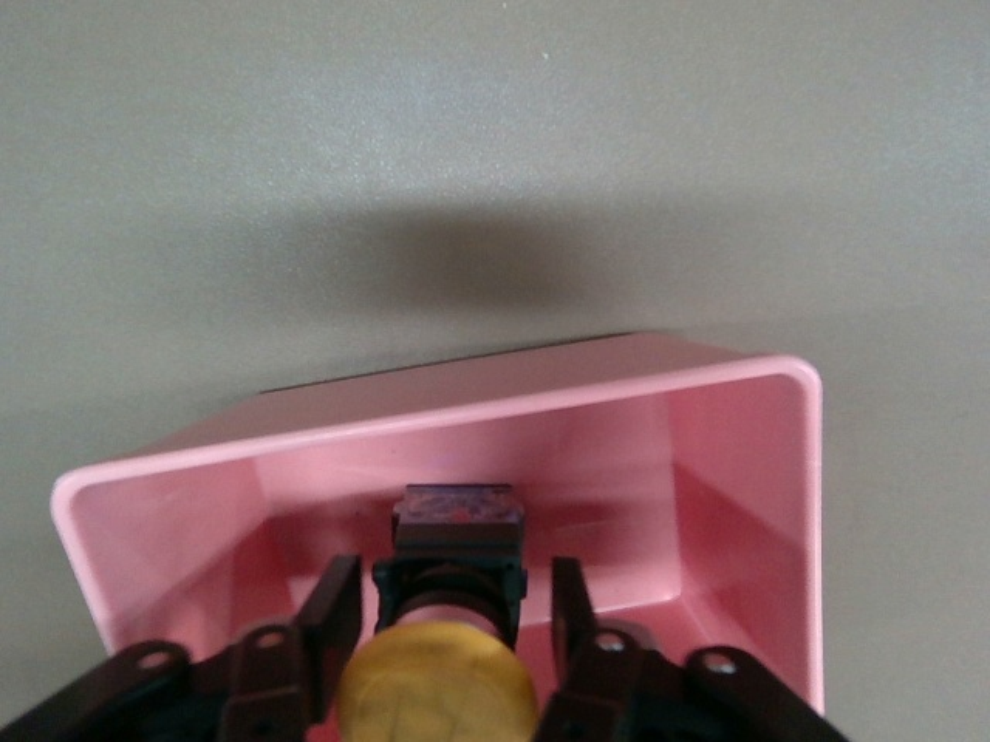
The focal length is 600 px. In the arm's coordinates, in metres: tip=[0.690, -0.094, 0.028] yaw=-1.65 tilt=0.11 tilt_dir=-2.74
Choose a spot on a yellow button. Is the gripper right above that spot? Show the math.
Yellow button: pixel (441, 690)
Going straight down, the gripper lands at: (459, 536)
Offset right in the image: about -0.002 m
Offset up in the image: about 0.016 m (measured parallel to the ground, though from here the point appears below the landing spot)
Image right, in the arm's axes = (cos(yaw), sin(yaw)) = (cos(-1.65), sin(-1.65)) = (-0.079, -0.997)
Image up, in the arm's axes = (-sin(yaw), cos(yaw)) = (0.997, -0.079)
Move = offset right * image right + offset up * image up = -0.002 * (-0.079, -0.997) + 0.016 * (0.997, -0.079) = (0.016, 0.001) m
Goal = tip + move = (0.690, -0.094) + (0.016, 0.001) = (0.706, -0.093) m
Length of the move = sqrt(0.016^2 + 0.001^2) = 0.016 m
Lined up (within 0.02 m)? 0.016 < 0.02, so yes
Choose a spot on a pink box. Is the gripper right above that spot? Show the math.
Pink box: pixel (696, 449)
Going straight down, the gripper lands at: (459, 536)
Offset right in the image: about 0.070 m
Offset up in the image: about 0.035 m
Image right, in the arm's axes = (cos(yaw), sin(yaw)) = (cos(-1.65), sin(-1.65)) = (-0.079, -0.997)
Image up, in the arm's axes = (-sin(yaw), cos(yaw)) = (0.997, -0.079)
Move = offset right * image right + offset up * image up = 0.070 * (-0.079, -0.997) + 0.035 * (0.997, -0.079) = (0.029, -0.073) m
Goal = tip + move = (0.690, -0.094) + (0.029, -0.073) = (0.719, -0.167) m
Length of the move = sqrt(0.029^2 + (-0.073)^2) = 0.079 m
Lined up (within 0.02 m)? 0.079 >= 0.02, so no
